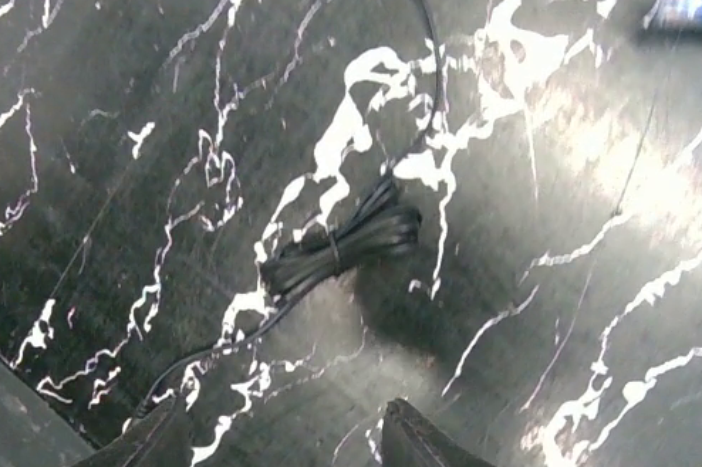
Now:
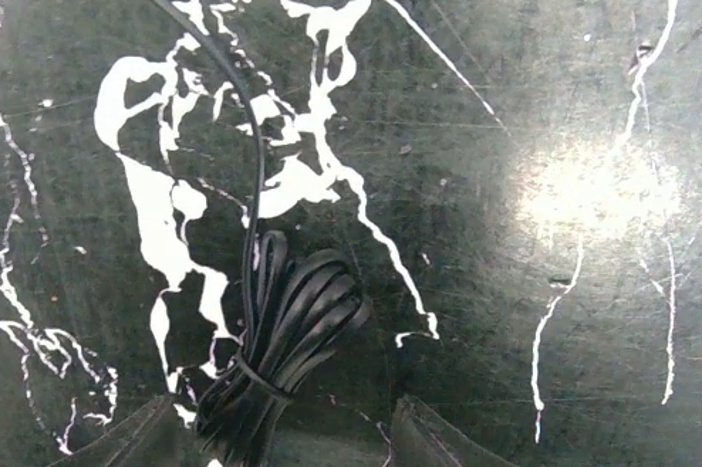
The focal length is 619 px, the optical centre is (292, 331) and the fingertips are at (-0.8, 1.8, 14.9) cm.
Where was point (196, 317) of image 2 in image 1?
[314, 202]
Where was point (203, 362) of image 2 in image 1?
[297, 229]
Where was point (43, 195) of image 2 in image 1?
[289, 83]
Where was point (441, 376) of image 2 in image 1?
[419, 321]
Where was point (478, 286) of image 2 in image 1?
[472, 281]
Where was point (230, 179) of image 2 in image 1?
[391, 142]
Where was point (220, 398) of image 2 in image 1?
[291, 254]
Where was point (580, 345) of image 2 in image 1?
[500, 349]
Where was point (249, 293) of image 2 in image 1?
[359, 203]
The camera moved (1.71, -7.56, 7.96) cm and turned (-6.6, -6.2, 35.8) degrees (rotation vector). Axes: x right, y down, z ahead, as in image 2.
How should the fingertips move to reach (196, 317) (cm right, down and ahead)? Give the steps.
In image 1: (314, 202)
Lens distortion: small
Corrected for the turn = (314, 202) rotated by (6.6, 6.2, -35.8) degrees = (274, 121)
Disparity in y = 121 − 317 = -196 px
Pixels from centre = 121 − 331 = -210 px
Depth = (focal length × move down − pixels from centre × move ahead) ÷ disparity = (619 × (-7.56) − (-210) × 7.96) ÷ (-196) = (-4679.64 − (-1671.6)) ÷ (-196) = -3008.04 ÷ (-196) = 15.3 cm
Right of the camera = (x − centre x) × depth ÷ focal length = (196 − 292) × 15.3 ÷ 619 = -2.4 cm
Down from the camera = (y − centre y) × depth ÷ focal length = (317 − 331) × 15.3 ÷ 619 = -0.3 cm
Offset = (right, down, depth) − fingertips = (-2.4, -0.3, 15.3) − (-0.8, 1.8, 14.9) = (-1.6, -2.1, 0.4) cm
Would closing now pinch that exact spot? no
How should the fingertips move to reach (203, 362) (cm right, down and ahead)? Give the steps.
In image 1: (297, 229)
Lens distortion: small
Corrected for the turn = (297, 229) rotated by (6.6, 6.2, -35.8) degrees = (277, 155)
Disparity in y = 155 − 362 = -207 px
Pixels from centre = 155 − 331 = -176 px
Depth = (focal length × move down − pixels from centre × move ahead) ÷ disparity = (619 × (-7.56) − (-176) × 7.96) ÷ (-207) = (-4679.64 − (-1400.96)) ÷ (-207) = -3278.68 ÷ (-207) = 15.8 cm
Right of the camera = (x − centre x) × depth ÷ focal length = (203 − 292) × 15.8 ÷ 619 = -2.3 cm
Down from the camera = (y − centre y) × depth ÷ focal length = (362 − 331) × 15.8 ÷ 619 = 0.8 cm
Offset = (right, down, depth) − fingertips = (-2.3, 0.8, 15.8) − (-0.8, 1.8, 14.9) = (-1.5, -1.0, 0.9) cm
Would closing now pinch that exact spot? maybe
